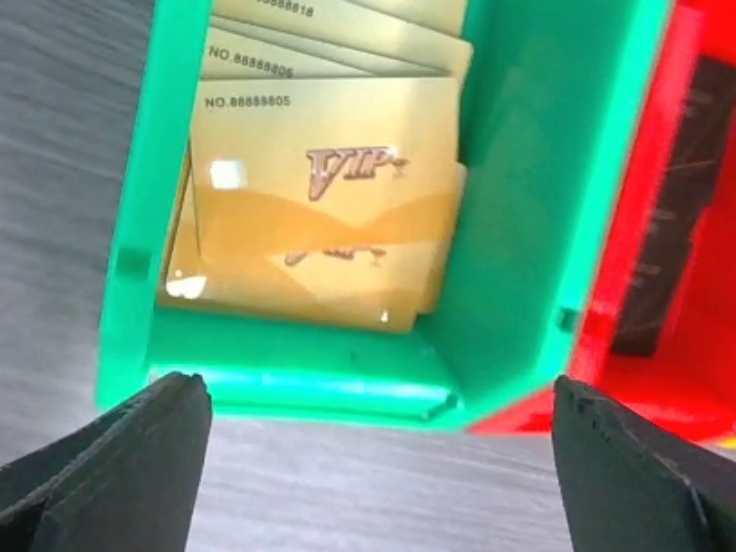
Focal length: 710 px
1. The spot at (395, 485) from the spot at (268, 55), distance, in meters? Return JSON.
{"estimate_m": 0.17}
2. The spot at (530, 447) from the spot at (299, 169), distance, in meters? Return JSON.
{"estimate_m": 0.16}
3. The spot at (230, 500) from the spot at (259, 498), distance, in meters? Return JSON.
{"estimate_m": 0.01}
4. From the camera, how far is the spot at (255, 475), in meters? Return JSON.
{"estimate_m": 0.26}
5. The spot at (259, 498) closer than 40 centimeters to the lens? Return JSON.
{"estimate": true}
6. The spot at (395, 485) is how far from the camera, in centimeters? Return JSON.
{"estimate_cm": 28}
